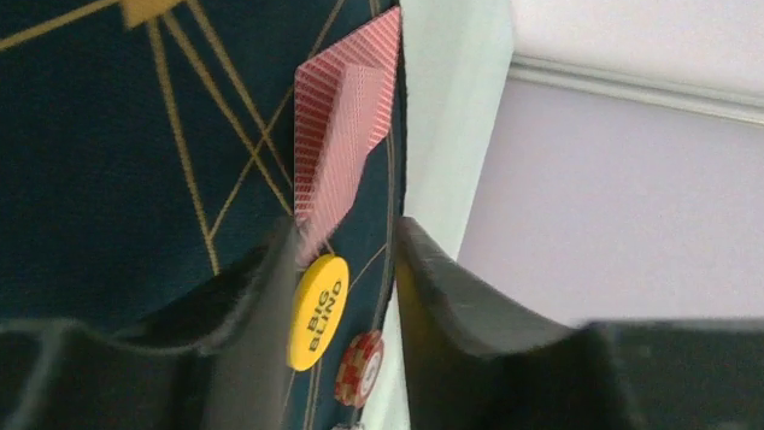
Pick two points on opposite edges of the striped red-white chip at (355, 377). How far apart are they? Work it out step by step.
Physical span ≈ 4.2 cm
Edges: (347, 405), (370, 332)
Span in pixels = √((370 - 347)² + (405 - 332)²) = 77 px
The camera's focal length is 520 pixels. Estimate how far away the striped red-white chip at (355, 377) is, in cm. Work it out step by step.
Depth = focal length · physical span / span in pixels = 520 · 4.2 / 77 = 28.4 cm
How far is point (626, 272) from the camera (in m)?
0.633
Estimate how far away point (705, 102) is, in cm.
61.1
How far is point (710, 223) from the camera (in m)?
0.607
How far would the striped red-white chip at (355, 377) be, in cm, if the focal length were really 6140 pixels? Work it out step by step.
Depth = focal length · physical span / span in pixels = 6140 · 4.2 / 77 = 334.9 cm
